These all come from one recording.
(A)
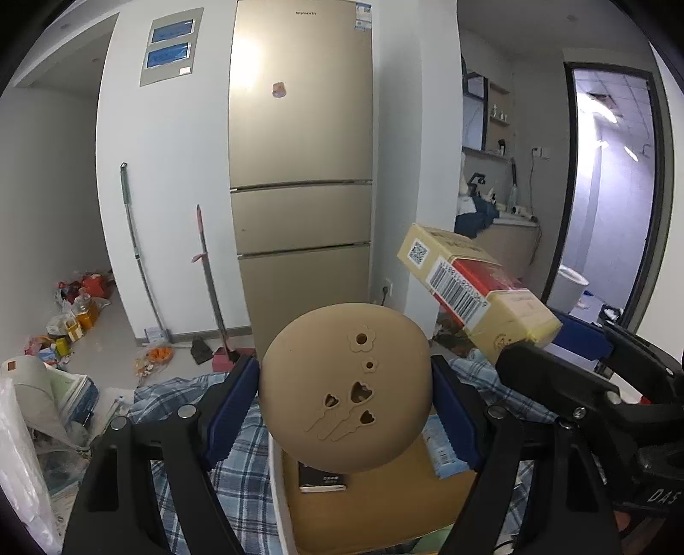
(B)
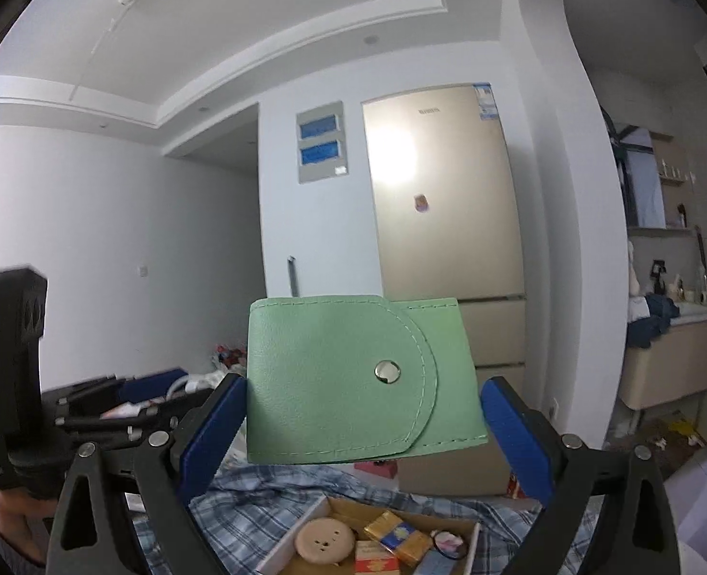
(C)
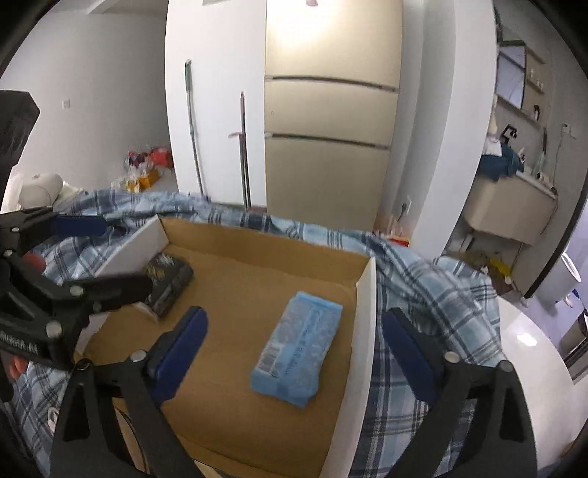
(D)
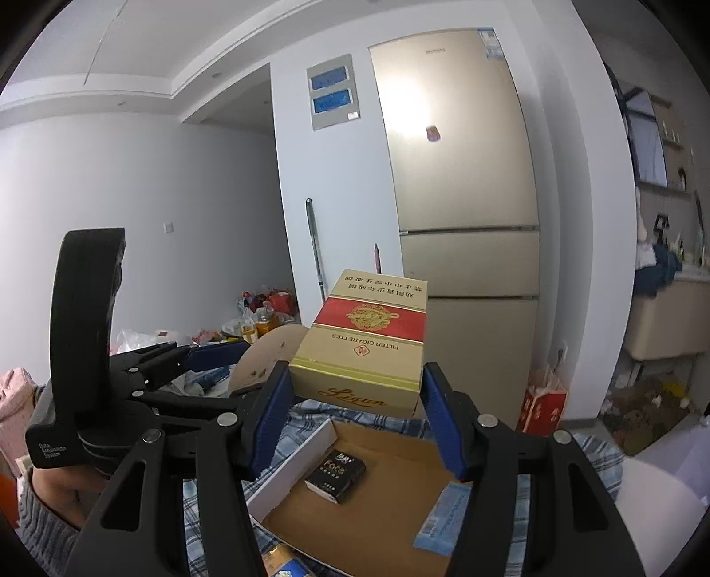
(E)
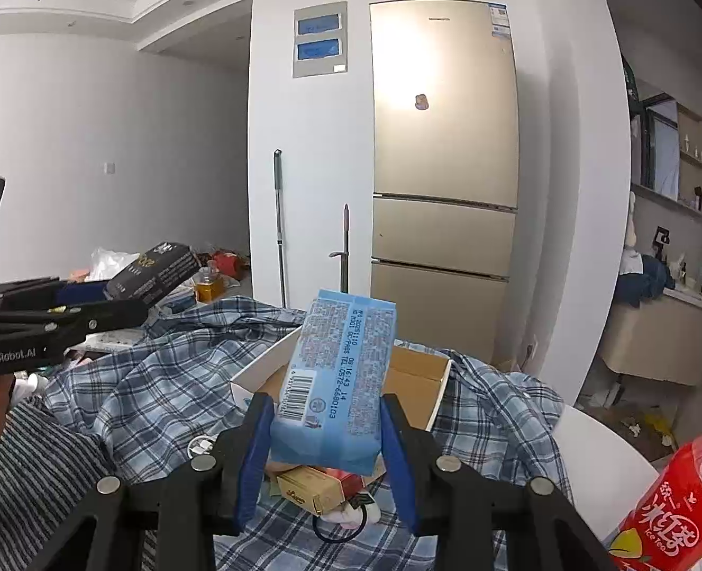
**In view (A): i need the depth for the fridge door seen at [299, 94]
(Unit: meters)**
Roughly 0.726 meters.

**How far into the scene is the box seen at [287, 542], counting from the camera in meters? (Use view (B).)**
Roughly 0.284 meters from the viewpoint.

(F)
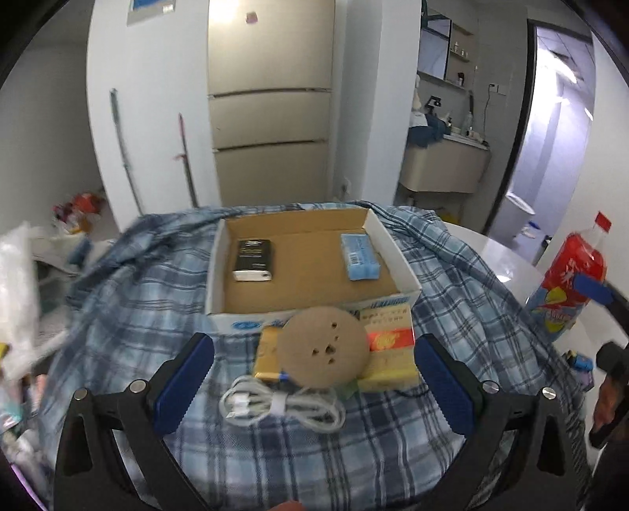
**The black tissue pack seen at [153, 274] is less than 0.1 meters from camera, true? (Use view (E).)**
Nope

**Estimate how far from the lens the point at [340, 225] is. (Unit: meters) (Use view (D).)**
1.668 meters.

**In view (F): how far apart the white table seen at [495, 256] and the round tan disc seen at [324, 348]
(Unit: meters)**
Somewhere around 0.439 meters.

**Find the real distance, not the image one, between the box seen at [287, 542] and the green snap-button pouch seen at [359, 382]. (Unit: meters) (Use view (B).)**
Straight line: 0.369 meters.

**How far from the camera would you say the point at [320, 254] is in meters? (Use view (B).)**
Estimated at 1.769 meters.

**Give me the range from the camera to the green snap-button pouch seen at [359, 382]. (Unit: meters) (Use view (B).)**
0.111 meters from the camera.

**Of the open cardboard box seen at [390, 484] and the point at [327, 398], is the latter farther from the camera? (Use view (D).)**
Nope

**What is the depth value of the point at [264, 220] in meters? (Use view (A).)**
Roughly 0.906 meters from the viewpoint.

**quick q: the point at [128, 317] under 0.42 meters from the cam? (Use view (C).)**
Yep

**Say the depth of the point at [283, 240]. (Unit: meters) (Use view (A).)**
Around 0.960 meters.

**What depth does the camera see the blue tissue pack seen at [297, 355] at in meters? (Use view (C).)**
Around 0.138 meters.

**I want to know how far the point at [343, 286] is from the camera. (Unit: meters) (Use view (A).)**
Its depth is about 1.115 meters.

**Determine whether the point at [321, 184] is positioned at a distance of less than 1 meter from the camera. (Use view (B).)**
Nope

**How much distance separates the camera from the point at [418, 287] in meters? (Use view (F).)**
It's about 0.269 meters away.

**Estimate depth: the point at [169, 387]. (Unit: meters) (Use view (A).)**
Looks like 0.269 meters.

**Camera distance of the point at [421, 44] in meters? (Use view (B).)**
Somewhere near 1.367 meters.

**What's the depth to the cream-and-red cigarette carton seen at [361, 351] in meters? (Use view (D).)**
Maybe 0.118 meters.

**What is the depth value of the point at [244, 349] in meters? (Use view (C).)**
Close to 0.165 meters.

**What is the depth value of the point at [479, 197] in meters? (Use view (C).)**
Close to 0.886 meters.

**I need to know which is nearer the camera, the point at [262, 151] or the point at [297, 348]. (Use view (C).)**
The point at [297, 348], it seems.

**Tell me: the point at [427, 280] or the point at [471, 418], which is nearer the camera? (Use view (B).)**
The point at [471, 418] is closer to the camera.

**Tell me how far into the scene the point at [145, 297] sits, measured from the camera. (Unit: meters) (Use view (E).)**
Around 0.179 meters.

